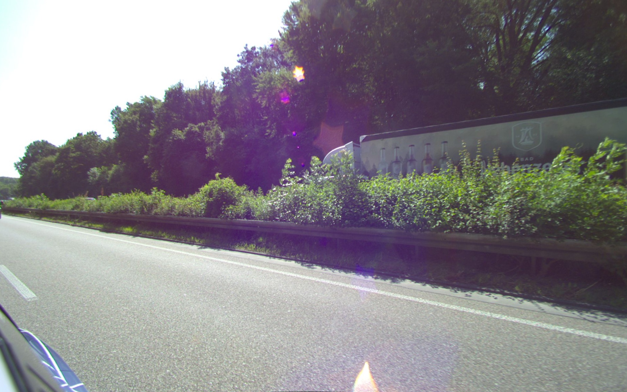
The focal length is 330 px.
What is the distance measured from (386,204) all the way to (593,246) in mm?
3451

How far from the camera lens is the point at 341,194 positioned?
810cm

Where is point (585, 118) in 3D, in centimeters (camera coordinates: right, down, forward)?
(877, -236, 1031)

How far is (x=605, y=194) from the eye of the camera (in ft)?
14.4

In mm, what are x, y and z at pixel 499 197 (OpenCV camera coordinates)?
(3272, 37, 5579)

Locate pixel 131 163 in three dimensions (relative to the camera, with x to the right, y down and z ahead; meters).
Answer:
(-28.60, -4.93, 52.53)

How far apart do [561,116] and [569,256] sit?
807 centimetres

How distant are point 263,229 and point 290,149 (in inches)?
749

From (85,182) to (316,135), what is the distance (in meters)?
72.2

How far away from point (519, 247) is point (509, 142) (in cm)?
794

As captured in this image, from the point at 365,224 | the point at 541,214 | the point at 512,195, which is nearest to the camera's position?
the point at 541,214

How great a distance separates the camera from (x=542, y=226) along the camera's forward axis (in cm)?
505

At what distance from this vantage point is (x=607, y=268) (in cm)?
517

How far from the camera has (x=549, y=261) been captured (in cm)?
509

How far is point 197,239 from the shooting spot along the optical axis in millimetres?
10898

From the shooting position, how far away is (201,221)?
1147cm

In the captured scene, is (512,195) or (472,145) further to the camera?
(472,145)

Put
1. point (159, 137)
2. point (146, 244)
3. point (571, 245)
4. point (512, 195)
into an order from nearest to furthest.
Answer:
1. point (571, 245)
2. point (512, 195)
3. point (146, 244)
4. point (159, 137)

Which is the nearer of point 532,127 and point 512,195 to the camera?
point 512,195

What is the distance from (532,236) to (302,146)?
2632 centimetres

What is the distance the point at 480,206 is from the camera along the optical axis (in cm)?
601

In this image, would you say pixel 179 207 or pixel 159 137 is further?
pixel 159 137

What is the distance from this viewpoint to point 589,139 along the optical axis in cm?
1026
